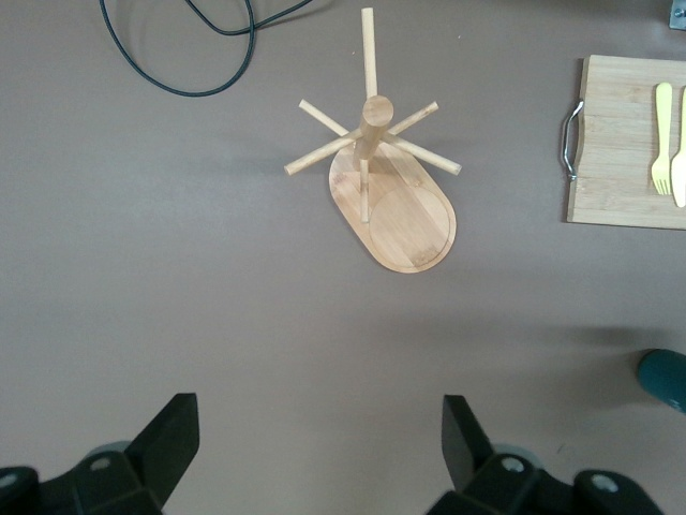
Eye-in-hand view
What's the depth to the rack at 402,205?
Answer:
~60.7 centimetres
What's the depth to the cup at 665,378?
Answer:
~59.4 centimetres
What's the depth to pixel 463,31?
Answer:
~59.7 centimetres
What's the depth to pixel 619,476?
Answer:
~9.7 centimetres
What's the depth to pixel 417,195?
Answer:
~60.7 centimetres
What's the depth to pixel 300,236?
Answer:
~61.6 centimetres
